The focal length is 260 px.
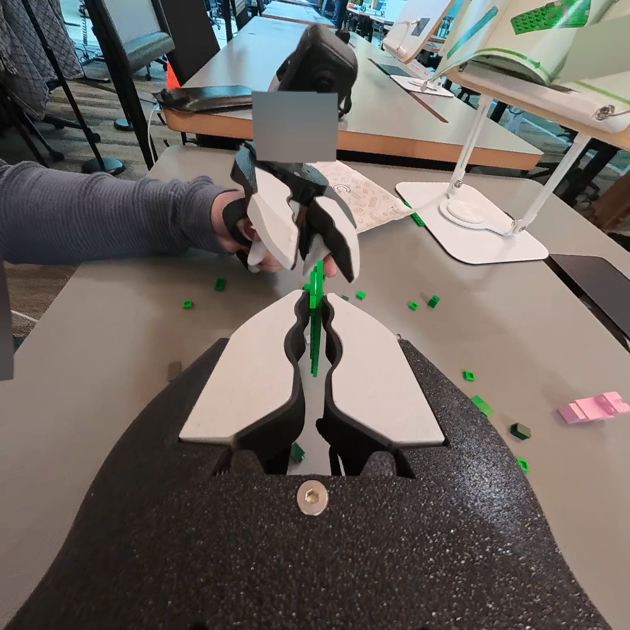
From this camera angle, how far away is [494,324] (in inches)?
11.38

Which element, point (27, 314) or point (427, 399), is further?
point (27, 314)

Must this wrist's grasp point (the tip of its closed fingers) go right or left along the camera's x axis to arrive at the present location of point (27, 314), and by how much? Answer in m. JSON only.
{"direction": "left", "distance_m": 1.119}

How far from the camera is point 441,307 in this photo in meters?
0.296

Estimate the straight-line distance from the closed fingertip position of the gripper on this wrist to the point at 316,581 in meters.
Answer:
0.115

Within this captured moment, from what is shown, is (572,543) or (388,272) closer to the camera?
(572,543)

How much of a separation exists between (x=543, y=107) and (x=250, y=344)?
40.3 cm

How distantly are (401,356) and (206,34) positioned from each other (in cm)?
119.3

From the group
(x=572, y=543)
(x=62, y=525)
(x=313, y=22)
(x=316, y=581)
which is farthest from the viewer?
(x=313, y=22)

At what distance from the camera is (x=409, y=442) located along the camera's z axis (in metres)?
0.063

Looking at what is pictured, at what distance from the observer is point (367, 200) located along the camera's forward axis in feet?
1.326

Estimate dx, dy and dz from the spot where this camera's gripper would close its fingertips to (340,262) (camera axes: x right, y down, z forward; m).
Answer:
(0.017, -0.027, 0.041)

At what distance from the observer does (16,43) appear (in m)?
1.367

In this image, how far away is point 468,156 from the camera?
0.429 m

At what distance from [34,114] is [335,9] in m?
4.464

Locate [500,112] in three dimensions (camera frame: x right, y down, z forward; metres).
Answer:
(1.705, -1.859, 2.429)

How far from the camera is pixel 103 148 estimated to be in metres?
2.001

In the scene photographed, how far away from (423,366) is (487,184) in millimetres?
609

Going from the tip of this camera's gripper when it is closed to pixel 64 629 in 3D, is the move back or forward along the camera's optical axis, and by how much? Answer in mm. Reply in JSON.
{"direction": "back", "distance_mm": 107}

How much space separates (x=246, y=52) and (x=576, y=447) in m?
1.278

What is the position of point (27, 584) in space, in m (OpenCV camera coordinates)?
(-0.147, 0.137, 0.134)

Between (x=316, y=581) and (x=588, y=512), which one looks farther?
(x=588, y=512)

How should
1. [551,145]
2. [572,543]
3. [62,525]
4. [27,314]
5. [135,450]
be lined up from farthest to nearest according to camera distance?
[551,145] → [27,314] → [572,543] → [62,525] → [135,450]

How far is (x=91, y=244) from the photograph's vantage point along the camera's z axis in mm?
258

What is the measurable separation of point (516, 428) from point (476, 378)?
47mm

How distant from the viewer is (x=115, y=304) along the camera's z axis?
24.9cm

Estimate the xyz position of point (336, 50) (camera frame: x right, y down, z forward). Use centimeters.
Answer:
(1.4, -18.0, 17.9)
